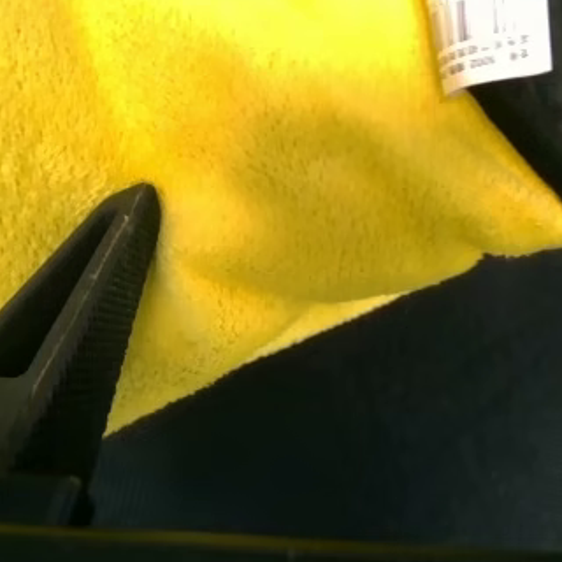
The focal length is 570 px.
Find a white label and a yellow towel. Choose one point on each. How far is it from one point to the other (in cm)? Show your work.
White label: pixel (490, 25), depth ≈ 10.3 cm
Yellow towel: pixel (201, 122), depth ≈ 11.6 cm
Difference across the image ≈ 5.7 cm
Depth difference = 11.6 - 10.3 = 1.3 cm
Distance = sqrt(difference across the image^2 + depth difference^2) = sqrt(5.7^2 + 1.3^2) = 5.8 cm
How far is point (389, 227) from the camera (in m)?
0.123
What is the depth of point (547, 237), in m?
0.120
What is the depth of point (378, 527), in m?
0.173
